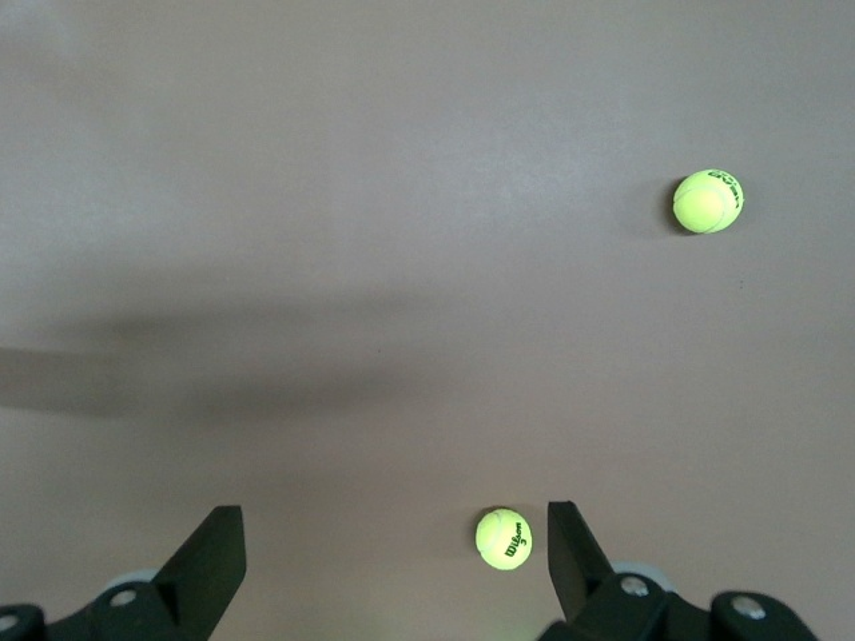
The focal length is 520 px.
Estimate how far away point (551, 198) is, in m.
0.589
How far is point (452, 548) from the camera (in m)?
0.677
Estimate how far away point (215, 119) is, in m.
0.579
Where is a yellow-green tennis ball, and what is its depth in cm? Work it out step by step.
Pixel: (708, 199)
Edges: (700, 171), (715, 231)
Size in pixels = sqrt((715 - 700)^2 + (231 - 171)^2) = 62 px
Real size: about 6.5 cm
Distance = focal length * real size / size in pixels = 520 * 6.5 / 62 = 54.5 cm
